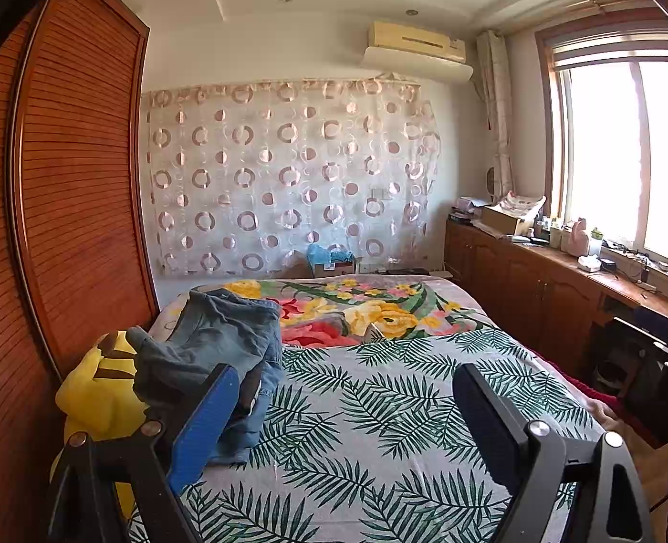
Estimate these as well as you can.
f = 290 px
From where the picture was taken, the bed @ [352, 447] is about 34 centimeters away.
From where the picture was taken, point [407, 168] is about 227 centimeters away.
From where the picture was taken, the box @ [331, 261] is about 230 centimeters away.
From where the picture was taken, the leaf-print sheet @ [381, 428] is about 37 centimeters away.
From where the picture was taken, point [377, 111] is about 209 centimeters away.
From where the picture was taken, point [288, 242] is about 234 centimeters away.
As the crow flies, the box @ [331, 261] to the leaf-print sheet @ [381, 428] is 196 centimeters.
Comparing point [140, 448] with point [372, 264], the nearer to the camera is point [140, 448].
